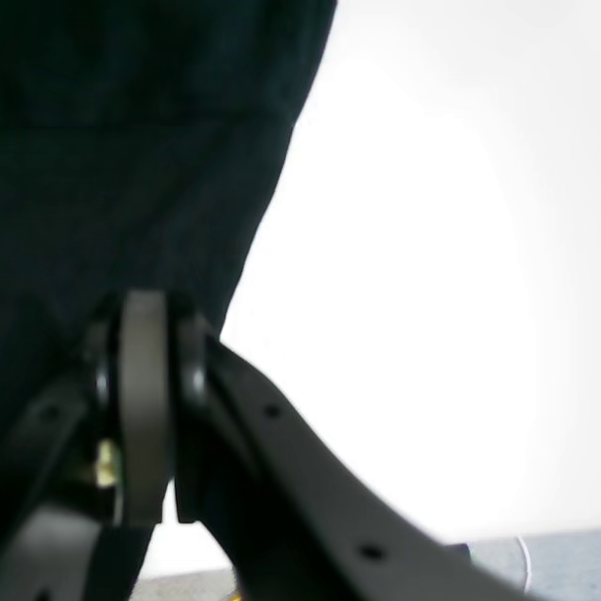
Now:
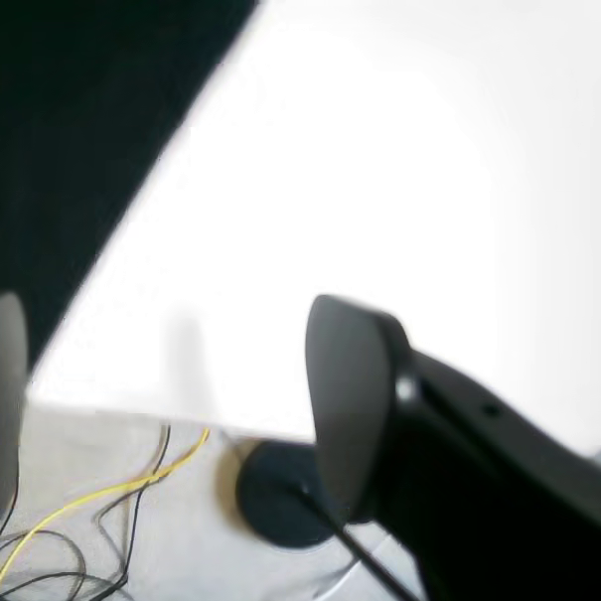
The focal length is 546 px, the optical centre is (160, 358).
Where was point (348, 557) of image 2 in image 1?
out of view
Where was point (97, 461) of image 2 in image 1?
[189, 586]
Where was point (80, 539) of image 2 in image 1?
out of view
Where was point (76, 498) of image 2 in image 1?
out of view
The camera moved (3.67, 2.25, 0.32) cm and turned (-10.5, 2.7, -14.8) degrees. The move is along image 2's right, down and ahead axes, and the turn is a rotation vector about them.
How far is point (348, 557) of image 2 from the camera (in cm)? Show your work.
In image 1: out of view, so can't triangulate
Depth ≈ 95.2 cm
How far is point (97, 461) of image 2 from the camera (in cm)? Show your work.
In image 1: (189, 586)
Lens distortion: small
With the camera's turn undone = (189, 586) rotated by (10.5, -2.7, 14.8) degrees = (119, 473)
Shift in x = 119 - 97 = 22 px
Pixels from centre = 119 - 160 = -41 px
Depth = (focal length · move right - pixels from centre · move ahead) / shift = (546 · 3.67 - (-41) · 0.32) / 22 = (2003.82 - (-13.12)) / 22 = 2016.94 / 22 = 91.7 cm
